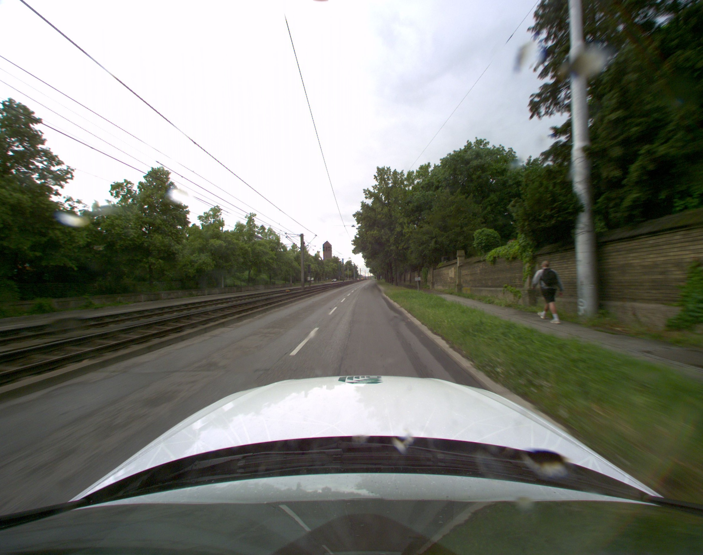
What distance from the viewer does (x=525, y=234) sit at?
374 inches

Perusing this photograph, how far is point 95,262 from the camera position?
24994 mm

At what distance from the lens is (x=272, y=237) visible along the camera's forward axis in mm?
56145

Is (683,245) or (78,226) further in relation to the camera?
(78,226)

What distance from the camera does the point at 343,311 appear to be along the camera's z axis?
40.0 feet

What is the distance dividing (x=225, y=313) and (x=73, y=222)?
14277 millimetres

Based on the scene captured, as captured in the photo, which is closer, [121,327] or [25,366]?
[25,366]

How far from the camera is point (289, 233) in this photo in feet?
113

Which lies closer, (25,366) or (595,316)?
(25,366)

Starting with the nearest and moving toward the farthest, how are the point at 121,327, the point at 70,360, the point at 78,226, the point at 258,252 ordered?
the point at 70,360
the point at 121,327
the point at 78,226
the point at 258,252

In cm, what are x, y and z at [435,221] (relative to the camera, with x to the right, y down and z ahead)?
(822, -564, 2744)

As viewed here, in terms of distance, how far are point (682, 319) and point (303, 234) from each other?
3323 centimetres

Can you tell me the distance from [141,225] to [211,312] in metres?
18.6

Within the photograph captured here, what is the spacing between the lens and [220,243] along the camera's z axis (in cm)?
3246

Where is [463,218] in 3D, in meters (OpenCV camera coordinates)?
(10.90, -5.73, 26.76)

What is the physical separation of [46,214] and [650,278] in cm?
2781

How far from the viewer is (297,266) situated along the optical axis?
65.8 metres

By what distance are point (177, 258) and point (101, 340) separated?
71.0 feet

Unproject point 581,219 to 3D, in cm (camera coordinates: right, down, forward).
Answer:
(614, -153, 717)

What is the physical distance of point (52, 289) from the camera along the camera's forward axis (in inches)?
820

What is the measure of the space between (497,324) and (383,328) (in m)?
3.03

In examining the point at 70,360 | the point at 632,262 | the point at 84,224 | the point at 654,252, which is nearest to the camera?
the point at 70,360

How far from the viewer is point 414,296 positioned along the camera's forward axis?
625 inches
